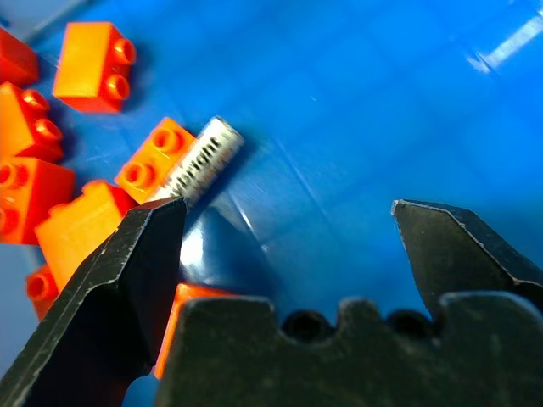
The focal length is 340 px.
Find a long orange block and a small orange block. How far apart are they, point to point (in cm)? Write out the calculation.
Long orange block: at (78, 225), depth ≈ 11.0 cm
Small orange block: at (168, 143), depth ≈ 11.4 cm
Offset in the image plane ≈ 4.0 cm
Depth offset = 11.4 − 11.0 = 0.4 cm
Distance = √(offset in the image plane² + depth offset²) = √(4.0² + 0.4²) = 4.0 cm
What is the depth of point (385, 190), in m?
0.110
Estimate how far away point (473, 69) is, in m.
0.113
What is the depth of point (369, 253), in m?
0.106
